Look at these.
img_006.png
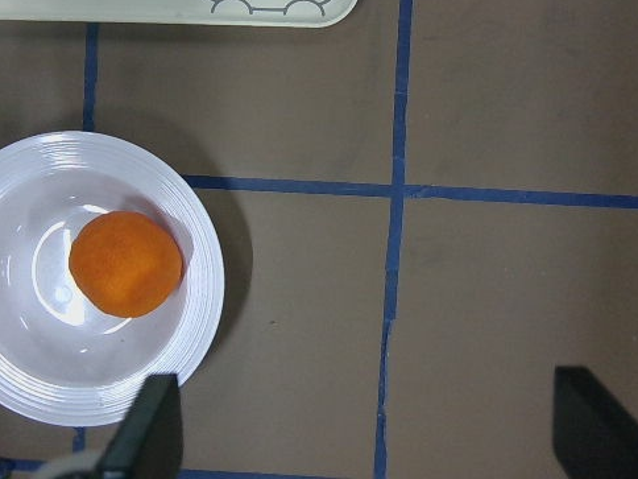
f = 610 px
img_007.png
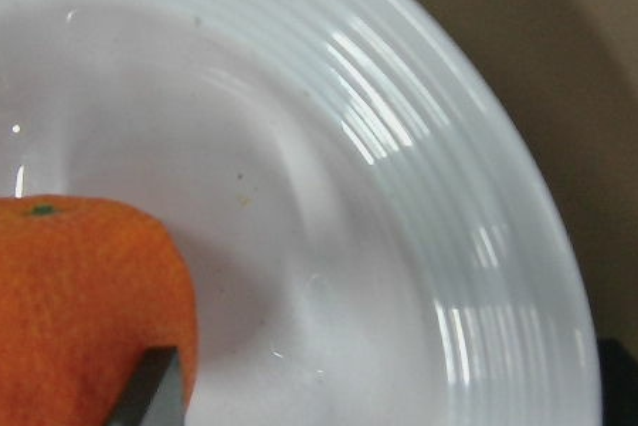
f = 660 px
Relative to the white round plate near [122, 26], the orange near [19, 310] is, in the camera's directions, 1.5cm to the left, 5.9cm down and 1.8cm back.
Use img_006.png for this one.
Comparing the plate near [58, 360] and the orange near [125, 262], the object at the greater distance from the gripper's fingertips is the plate.
